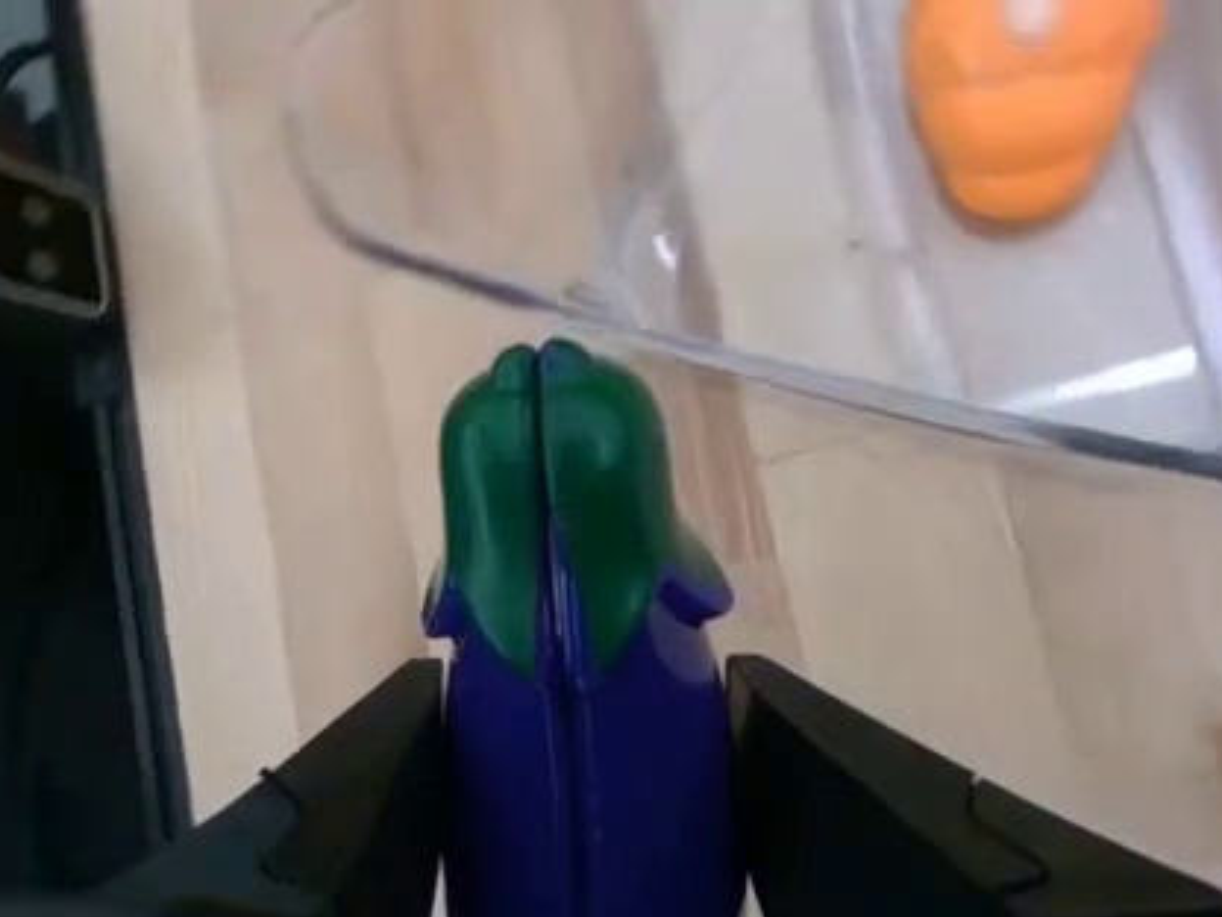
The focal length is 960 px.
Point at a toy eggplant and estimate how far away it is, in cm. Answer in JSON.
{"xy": [577, 589], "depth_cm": 8.2}
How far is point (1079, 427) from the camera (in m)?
0.190
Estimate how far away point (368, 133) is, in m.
0.270
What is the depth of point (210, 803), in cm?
28.2
